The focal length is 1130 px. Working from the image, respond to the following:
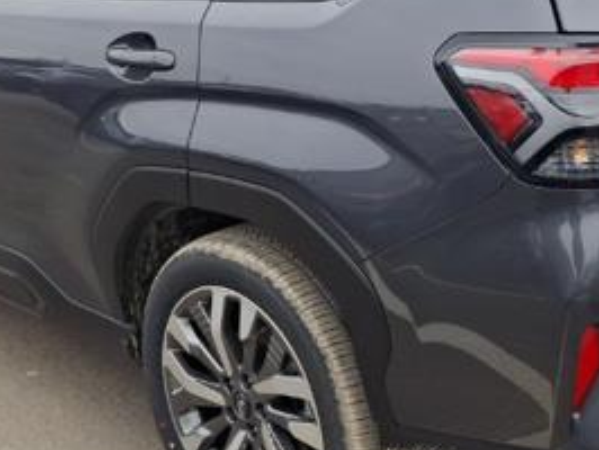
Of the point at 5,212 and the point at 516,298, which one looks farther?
the point at 5,212

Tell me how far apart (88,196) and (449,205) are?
1.15m

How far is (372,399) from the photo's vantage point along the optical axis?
2.34 meters

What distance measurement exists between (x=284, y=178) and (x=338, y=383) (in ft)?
1.44

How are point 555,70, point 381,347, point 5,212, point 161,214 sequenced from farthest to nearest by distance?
point 5,212
point 161,214
point 381,347
point 555,70

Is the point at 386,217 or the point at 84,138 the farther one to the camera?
the point at 84,138

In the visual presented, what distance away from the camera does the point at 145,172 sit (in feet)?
8.74

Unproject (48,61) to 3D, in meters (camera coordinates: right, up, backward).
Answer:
(-0.64, 0.42, -2.94)

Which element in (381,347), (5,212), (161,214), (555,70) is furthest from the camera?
(5,212)

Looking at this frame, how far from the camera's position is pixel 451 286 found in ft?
6.89

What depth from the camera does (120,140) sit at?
2724mm

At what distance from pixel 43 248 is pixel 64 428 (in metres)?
0.60

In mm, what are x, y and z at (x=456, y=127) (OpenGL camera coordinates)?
(285, 178, -2032)

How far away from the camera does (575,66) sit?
6.26 feet

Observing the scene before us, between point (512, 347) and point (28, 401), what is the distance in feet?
6.57

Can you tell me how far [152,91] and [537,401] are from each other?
3.80 ft

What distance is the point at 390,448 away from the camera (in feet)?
7.75

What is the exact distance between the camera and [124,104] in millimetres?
2716

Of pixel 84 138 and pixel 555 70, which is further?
pixel 84 138

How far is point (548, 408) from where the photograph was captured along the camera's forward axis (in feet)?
6.77

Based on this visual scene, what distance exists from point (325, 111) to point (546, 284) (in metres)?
0.58

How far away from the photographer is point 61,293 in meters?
3.19

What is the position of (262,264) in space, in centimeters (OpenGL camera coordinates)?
(-8, -8, -246)
